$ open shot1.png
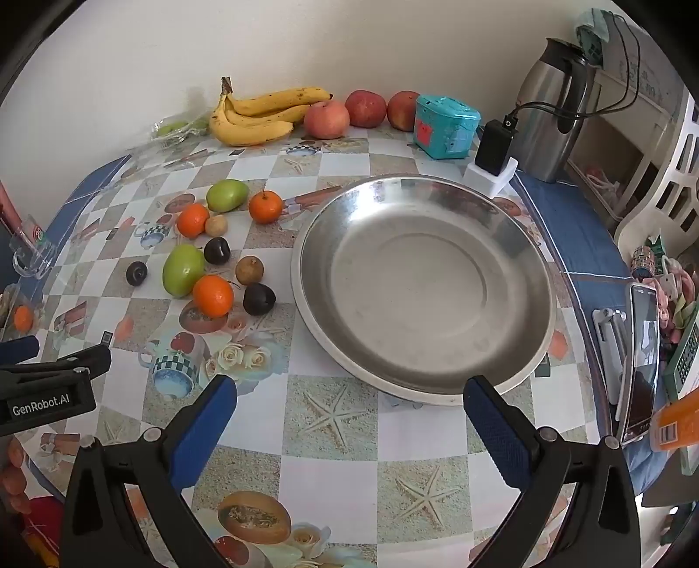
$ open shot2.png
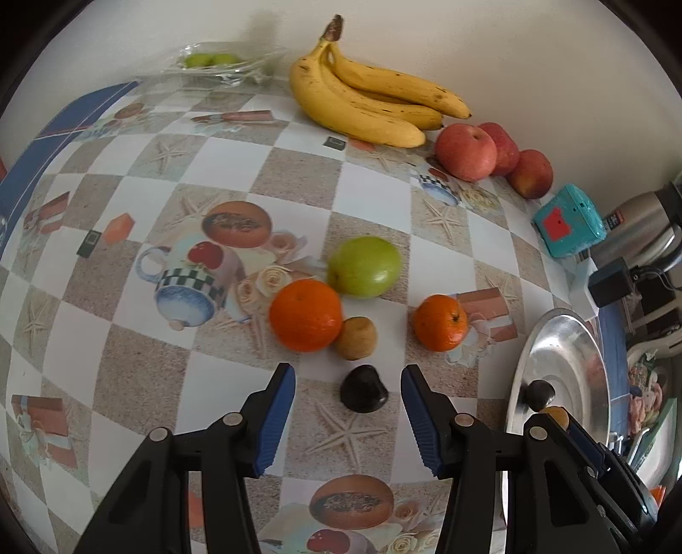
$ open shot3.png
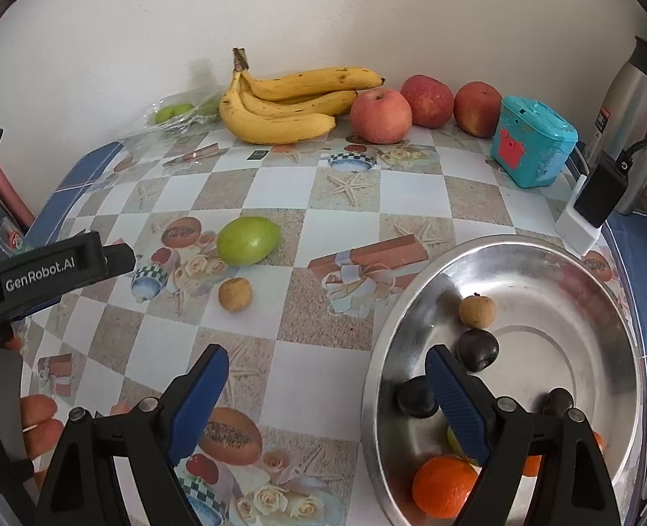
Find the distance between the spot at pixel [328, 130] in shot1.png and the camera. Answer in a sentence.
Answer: The camera sees the spot at pixel [328, 130] in shot1.png at a depth of 35.1 centimeters.
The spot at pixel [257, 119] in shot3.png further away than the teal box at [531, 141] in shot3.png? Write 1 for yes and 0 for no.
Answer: 1
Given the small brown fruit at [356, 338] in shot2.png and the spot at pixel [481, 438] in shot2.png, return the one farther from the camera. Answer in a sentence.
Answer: Between the spot at pixel [481, 438] in shot2.png and the small brown fruit at [356, 338] in shot2.png, the one that lies farther from the camera is the small brown fruit at [356, 338] in shot2.png.
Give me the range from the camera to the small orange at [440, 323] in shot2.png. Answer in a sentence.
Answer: The depth of the small orange at [440, 323] in shot2.png is 15.2 centimeters.
